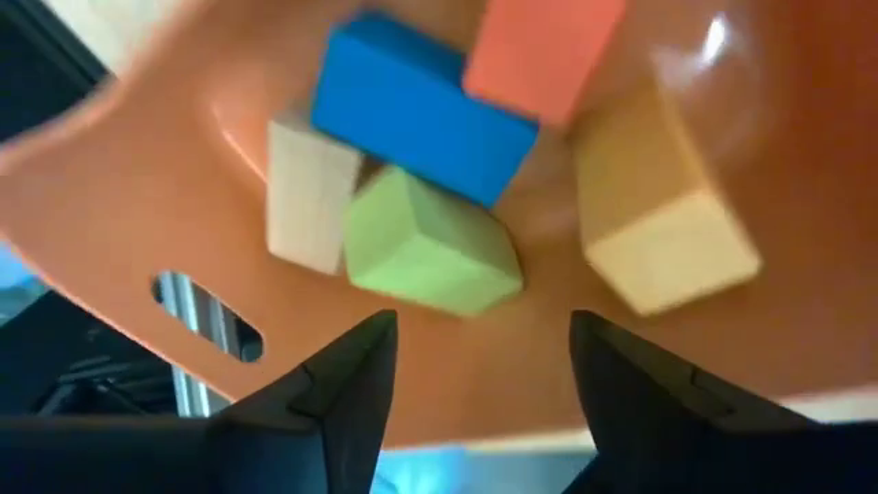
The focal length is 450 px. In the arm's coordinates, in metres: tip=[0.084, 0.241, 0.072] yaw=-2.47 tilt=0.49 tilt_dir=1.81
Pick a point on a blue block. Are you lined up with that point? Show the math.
Blue block: pixel (394, 107)
Where the gripper would land: (516, 157)
Gap right in the picture ≈ -0.034 m
Gap up in the picture ≈ 0.031 m
Picture right, in the arm's axes = (cos(yaw), sin(yaw)) = (cos(-2.47), sin(-2.47)) = (-0.783, -0.622)
Picture up, in the arm's axes = (-sin(yaw), cos(yaw)) = (0.622, -0.783)
Move = gap right × picture right + gap up × picture up = -0.034 × (-0.783, -0.622) + 0.031 × (0.622, -0.783) = (0.046, -0.003) m
Goal = tip + move = (0.084, 0.241) + (0.046, -0.003) = (0.130, 0.238) m
Distance to move = √(0.046² + (-0.003)²) = 0.046 m
Lined up (within 0.02 m)? 0.046 ≥ 0.02, so no
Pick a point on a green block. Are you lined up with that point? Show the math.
Green block: pixel (428, 246)
Where the gripper would land: (516, 157)
Gap right in the picture ≈ -0.021 m
Gap up in the picture ≈ -0.004 m
Picture right, in the arm's axes = (cos(yaw), sin(yaw)) = (cos(-2.47), sin(-2.47)) = (-0.783, -0.622)
Picture up, in the arm's axes = (-sin(yaw), cos(yaw)) = (0.622, -0.783)
Move = gap right × picture right + gap up × picture up = -0.021 × (-0.783, -0.622) + (-0.004) × (0.622, -0.783) = (0.014, 0.016) m
Goal = tip + move = (0.084, 0.241) + (0.014, 0.016) = (0.098, 0.257) m
Distance to move = √(0.014² + 0.016²) = 0.021 m
Lined up (within 0.02 m)? 0.021 ≥ 0.02, so no
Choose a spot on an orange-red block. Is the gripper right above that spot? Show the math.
Orange-red block: pixel (543, 39)
Where the gripper would land: (516, 157)
Gap right in the picture ≈ 0.003 m
Gap up in the picture ≈ 0.054 m
Picture right, in the arm's axes = (cos(yaw), sin(yaw)) = (cos(-2.47), sin(-2.47)) = (-0.783, -0.622)
Picture up, in the arm's axes = (-sin(yaw), cos(yaw)) = (0.622, -0.783)
Move = gap right × picture right + gap up × picture up = 0.003 × (-0.783, -0.622) + 0.054 × (0.622, -0.783) = (0.031, -0.044) m
Goal = tip + move = (0.084, 0.241) + (0.031, -0.044) = (0.115, 0.197) m
Distance to move = √(0.031² + (-0.044)²) = 0.054 m
Lined up (within 0.02 m)? 0.054 ≥ 0.02, so no
